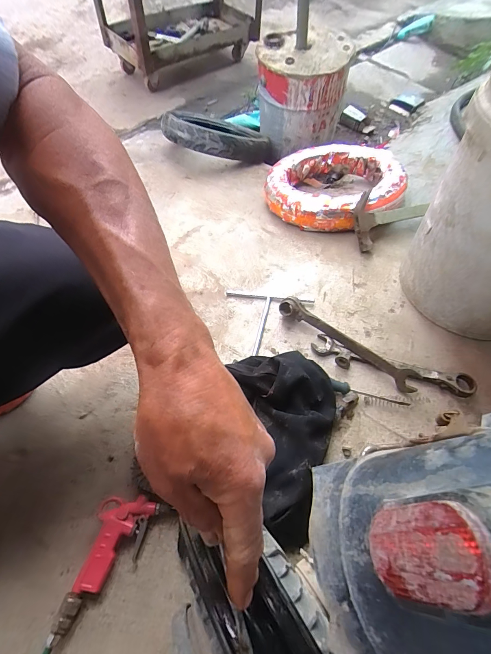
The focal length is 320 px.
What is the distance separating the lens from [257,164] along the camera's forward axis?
1063mm

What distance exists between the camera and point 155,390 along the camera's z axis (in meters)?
0.182

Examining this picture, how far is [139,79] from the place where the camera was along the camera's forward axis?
1.530 meters

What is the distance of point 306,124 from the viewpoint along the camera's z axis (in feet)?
3.620

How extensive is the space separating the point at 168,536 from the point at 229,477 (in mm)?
360

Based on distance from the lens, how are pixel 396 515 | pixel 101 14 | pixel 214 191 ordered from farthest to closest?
pixel 101 14
pixel 214 191
pixel 396 515

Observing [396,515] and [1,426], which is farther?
[1,426]

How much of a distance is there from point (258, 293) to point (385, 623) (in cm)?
58.4

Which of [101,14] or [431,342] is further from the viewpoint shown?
[101,14]

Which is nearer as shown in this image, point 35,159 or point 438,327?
point 35,159

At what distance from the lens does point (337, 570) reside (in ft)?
0.578

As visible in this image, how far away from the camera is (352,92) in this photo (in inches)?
76.89

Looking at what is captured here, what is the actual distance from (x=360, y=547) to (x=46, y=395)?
0.591 m

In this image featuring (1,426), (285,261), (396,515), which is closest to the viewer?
(396,515)

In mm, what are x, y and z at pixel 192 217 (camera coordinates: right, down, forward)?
(-147, -304, 896)

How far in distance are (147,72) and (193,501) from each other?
1711 mm

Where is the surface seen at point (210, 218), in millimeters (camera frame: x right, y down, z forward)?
(-95, -294, 877)

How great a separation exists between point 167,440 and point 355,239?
72.5 cm

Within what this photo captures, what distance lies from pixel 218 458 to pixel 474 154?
547 mm

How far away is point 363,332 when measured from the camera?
635 millimetres

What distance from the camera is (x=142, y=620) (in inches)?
16.00

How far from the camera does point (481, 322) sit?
59.5cm

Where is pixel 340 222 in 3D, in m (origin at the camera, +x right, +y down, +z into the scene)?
(0.221, -0.244, 0.754)
